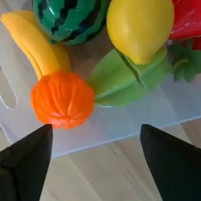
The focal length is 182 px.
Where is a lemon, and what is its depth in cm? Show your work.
Location: (140, 25)
Edge pixels: (107, 32), (170, 32)
Apparent size = 170 - 107 = 63 px
Actual size: about 4.0 cm
Distance from the camera = focal length * actual size / apparent size = 182 * 4.0 / 63 = 11.6 cm
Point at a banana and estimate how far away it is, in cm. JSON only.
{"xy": [32, 39], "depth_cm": 15.3}
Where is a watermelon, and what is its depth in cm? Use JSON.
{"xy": [68, 19], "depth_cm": 12.4}
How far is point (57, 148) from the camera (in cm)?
22.6
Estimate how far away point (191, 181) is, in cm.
6.5
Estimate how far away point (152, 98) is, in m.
0.19
